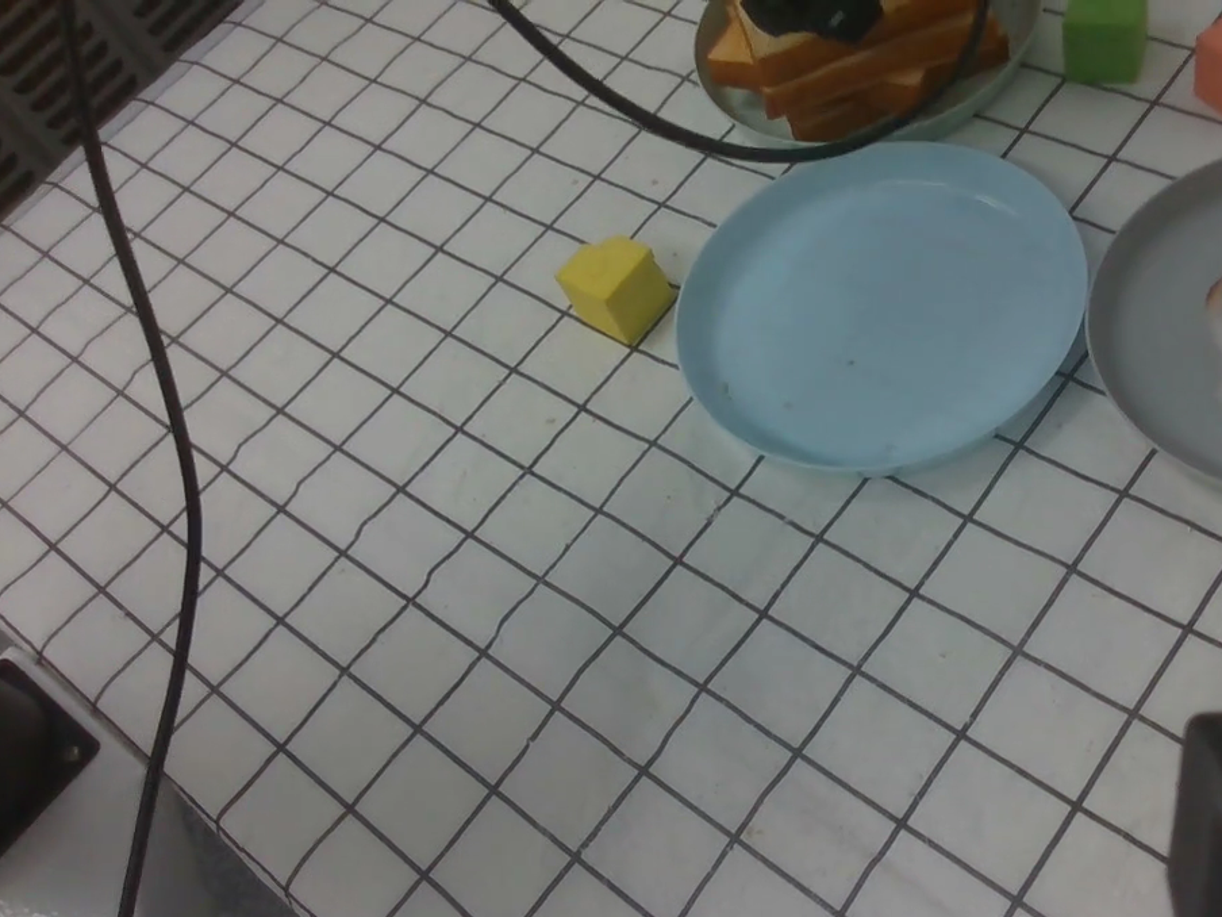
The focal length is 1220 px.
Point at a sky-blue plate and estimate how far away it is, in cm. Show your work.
Location: (886, 286)
Opposite edges: (683, 370), (1082, 250)
Size in pixels = √((1082 - 683)² + (370 - 250)²) = 417 px
Real size ≈ 18.5 cm
Depth = focal length · real size / size in pixels = 1220 · 18.5 / 417 = 54.1 cm
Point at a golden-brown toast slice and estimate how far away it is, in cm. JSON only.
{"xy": [788, 56], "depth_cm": 58.2}
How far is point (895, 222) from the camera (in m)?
0.59
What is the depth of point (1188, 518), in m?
0.47
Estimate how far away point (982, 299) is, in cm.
55.2
